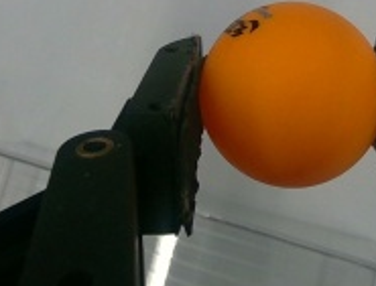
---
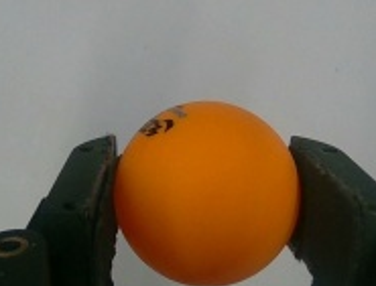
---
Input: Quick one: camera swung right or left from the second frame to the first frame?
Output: Left
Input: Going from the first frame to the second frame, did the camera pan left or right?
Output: Right
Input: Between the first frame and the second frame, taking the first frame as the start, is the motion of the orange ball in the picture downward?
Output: Yes
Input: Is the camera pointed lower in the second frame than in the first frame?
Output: No
